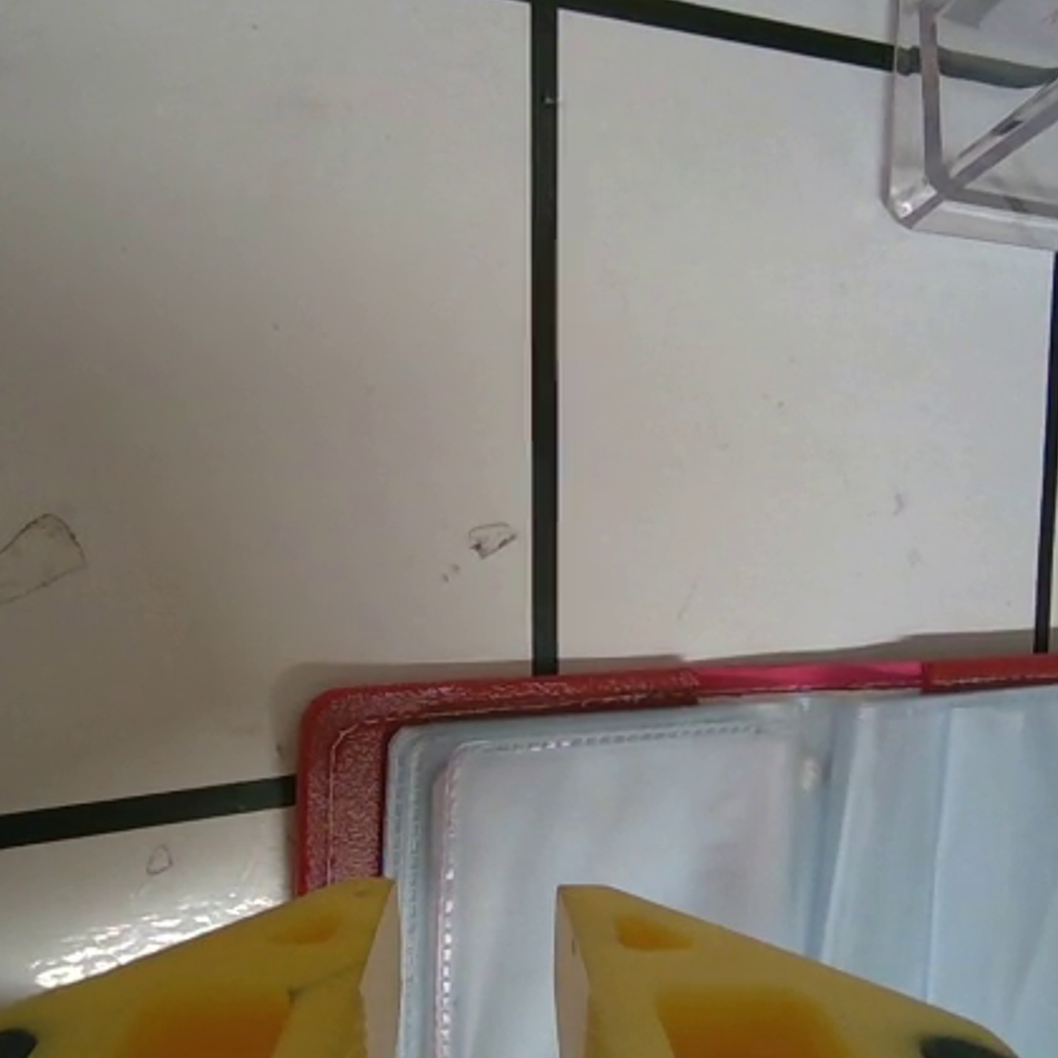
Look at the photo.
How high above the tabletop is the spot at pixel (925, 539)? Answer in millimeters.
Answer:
It's 0 mm up.
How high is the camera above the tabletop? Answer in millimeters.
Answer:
It's 118 mm up.
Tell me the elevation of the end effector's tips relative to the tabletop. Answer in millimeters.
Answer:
The tips are 37 mm up.
